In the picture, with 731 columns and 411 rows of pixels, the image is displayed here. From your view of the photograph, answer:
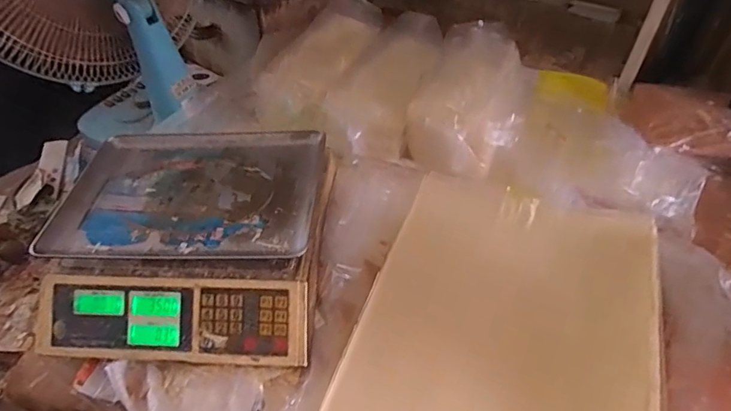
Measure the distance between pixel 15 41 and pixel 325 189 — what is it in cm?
53.5

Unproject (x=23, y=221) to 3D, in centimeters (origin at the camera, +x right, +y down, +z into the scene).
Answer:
(-52.6, 2.4, 71.1)

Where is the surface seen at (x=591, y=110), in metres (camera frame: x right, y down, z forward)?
(0.385, -0.161, 0.785)

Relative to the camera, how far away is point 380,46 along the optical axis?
0.784 meters

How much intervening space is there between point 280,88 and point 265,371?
0.454 m

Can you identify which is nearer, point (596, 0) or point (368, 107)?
point (368, 107)

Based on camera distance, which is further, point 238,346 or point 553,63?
point 553,63

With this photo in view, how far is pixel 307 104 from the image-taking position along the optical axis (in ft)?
2.475

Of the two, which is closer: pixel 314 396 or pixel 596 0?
pixel 314 396

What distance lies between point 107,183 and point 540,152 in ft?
2.141

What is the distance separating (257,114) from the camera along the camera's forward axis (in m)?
0.814

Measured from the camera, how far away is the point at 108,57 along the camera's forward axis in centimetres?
79.1

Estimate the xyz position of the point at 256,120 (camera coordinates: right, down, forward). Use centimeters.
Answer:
(-19.6, -15.2, 82.9)

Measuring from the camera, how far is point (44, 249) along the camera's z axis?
55.8cm

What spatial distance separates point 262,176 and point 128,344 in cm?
26.3

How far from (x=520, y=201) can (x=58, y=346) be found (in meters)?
0.641

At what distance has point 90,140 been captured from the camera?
2.787ft

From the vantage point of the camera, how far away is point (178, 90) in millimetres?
771

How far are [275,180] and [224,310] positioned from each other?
185mm

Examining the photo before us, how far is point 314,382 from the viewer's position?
1.725ft

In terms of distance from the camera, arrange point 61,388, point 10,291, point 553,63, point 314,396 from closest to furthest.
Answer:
point 314,396
point 61,388
point 10,291
point 553,63

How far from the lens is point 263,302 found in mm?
538

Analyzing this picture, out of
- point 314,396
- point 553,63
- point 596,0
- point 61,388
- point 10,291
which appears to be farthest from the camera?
point 596,0
